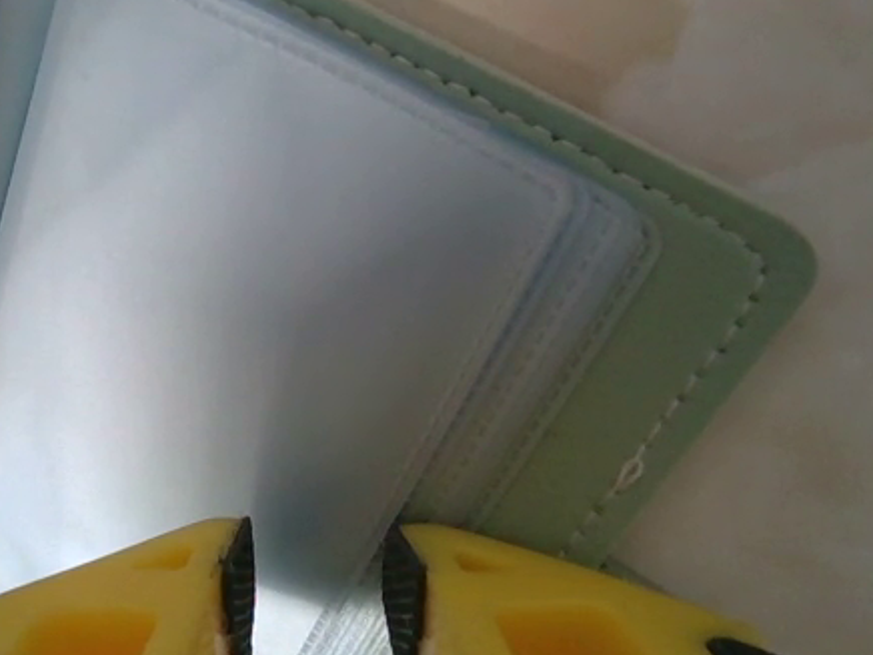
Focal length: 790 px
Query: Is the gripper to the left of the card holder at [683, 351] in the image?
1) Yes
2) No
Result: 1)
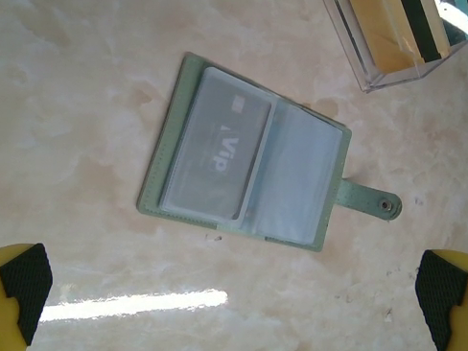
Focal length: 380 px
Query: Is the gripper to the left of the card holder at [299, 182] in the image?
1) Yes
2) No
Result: 1)
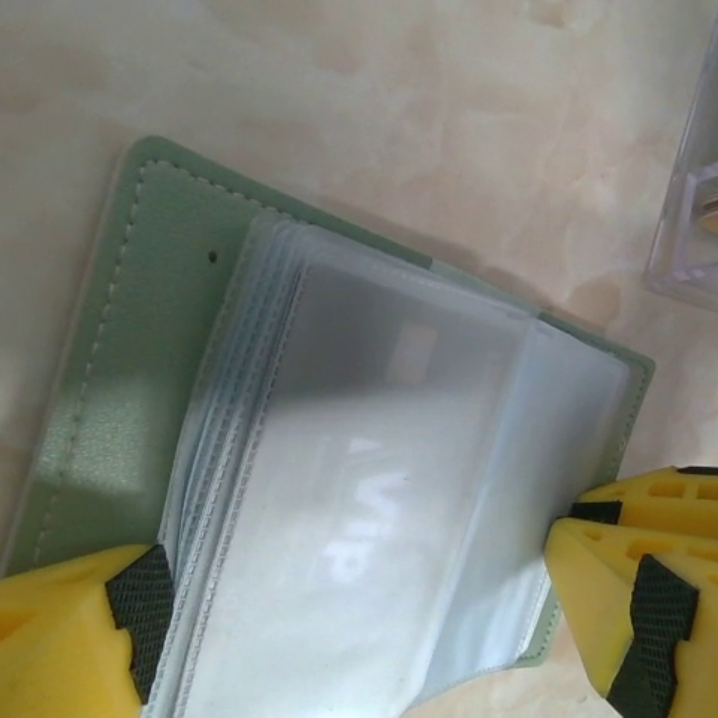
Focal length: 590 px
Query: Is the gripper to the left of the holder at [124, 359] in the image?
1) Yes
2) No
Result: 2)
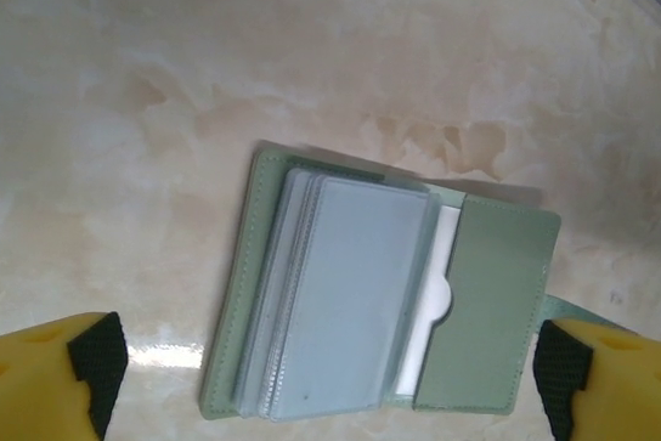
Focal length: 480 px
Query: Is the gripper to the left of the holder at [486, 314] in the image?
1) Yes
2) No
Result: 1)
